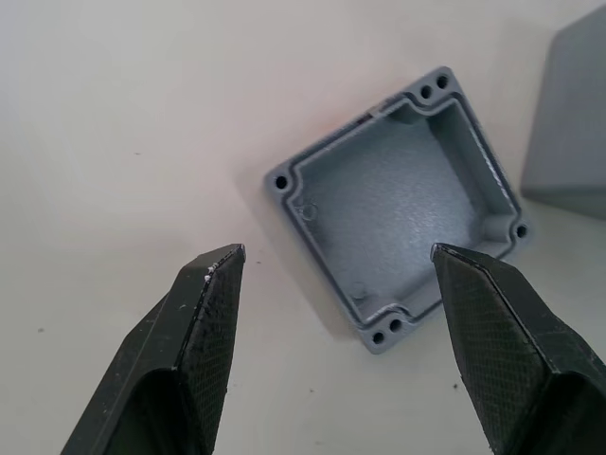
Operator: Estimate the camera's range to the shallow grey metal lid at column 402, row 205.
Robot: Maybe 0.141 m.
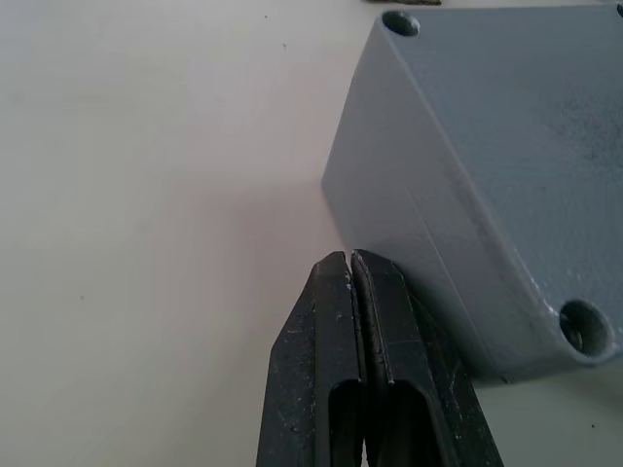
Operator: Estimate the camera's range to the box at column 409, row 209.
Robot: Maybe 0.075 m.
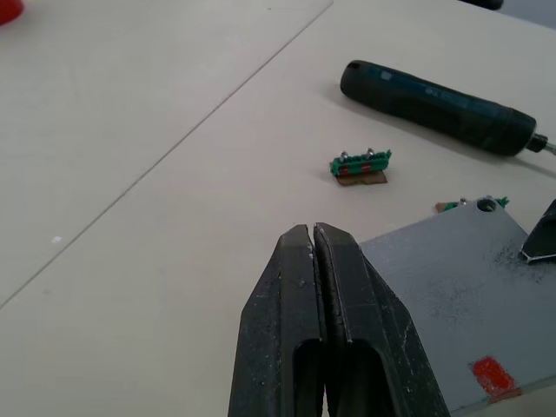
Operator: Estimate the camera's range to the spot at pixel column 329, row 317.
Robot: Maybe 0.064 m.
